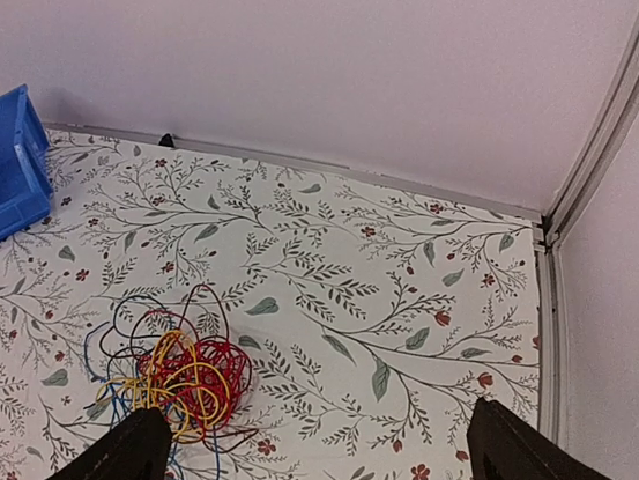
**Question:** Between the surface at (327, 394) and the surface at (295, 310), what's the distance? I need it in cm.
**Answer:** About 8.9 centimetres apart.

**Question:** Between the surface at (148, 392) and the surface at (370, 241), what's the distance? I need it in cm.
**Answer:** About 27.0 centimetres apart.

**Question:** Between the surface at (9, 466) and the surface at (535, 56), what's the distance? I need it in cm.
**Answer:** About 65.6 centimetres apart.

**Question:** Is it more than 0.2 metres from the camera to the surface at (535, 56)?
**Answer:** Yes.

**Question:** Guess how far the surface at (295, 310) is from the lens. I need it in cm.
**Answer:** Its depth is about 37.2 centimetres.

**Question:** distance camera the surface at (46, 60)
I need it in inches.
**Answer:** Its depth is about 19.7 inches.

